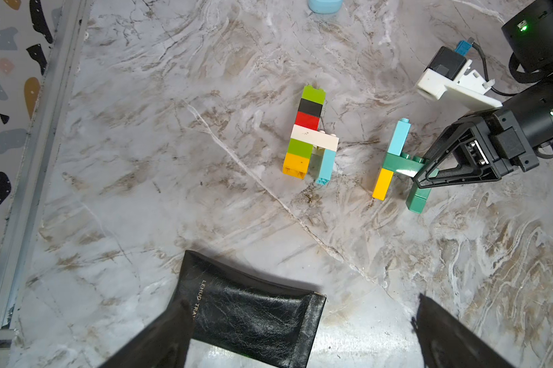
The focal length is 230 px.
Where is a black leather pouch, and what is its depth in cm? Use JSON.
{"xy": [254, 317], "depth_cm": 26.6}
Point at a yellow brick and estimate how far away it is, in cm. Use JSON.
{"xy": [385, 177], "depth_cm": 30.0}
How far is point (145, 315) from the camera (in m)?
0.270
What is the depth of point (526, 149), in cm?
23.1
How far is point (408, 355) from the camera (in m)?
0.297
